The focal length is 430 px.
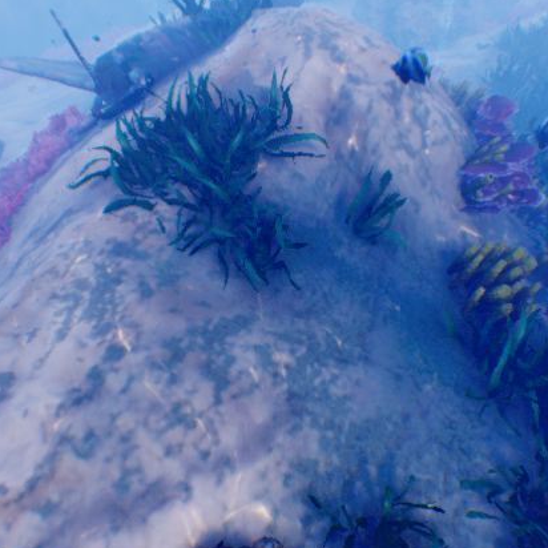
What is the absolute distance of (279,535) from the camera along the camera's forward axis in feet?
13.3

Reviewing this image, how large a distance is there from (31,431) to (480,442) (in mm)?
5036

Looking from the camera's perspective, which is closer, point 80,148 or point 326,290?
point 326,290

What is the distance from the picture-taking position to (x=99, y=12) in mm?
25647

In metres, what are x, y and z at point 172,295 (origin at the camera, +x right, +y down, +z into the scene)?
(-1.26, 0.29, 5.26)

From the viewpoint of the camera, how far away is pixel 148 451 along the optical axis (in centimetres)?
412

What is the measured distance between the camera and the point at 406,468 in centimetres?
464

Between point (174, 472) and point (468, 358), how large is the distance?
404cm

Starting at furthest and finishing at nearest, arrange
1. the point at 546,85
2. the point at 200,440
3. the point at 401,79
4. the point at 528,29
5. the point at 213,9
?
the point at 528,29, the point at 546,85, the point at 213,9, the point at 401,79, the point at 200,440

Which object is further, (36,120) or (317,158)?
(36,120)

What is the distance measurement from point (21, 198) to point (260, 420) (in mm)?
6870

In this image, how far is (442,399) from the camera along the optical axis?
523 cm

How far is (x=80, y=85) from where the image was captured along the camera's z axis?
38.3ft

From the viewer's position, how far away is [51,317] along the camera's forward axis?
5.10 metres

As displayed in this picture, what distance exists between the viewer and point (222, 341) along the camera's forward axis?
5.03 m

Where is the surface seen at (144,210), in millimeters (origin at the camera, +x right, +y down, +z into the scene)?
(-1852, -872, 6187)

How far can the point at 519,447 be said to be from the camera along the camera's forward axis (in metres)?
4.96

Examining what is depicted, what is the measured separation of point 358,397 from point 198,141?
420cm

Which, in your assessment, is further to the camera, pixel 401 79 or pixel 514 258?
pixel 401 79

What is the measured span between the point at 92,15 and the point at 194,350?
1080 inches

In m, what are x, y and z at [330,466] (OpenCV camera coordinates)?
(0.63, 2.14, 4.53)

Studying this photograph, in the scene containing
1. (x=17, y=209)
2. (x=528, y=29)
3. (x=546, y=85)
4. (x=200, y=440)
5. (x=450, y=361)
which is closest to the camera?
(x=200, y=440)

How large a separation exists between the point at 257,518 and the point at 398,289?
3.67 metres
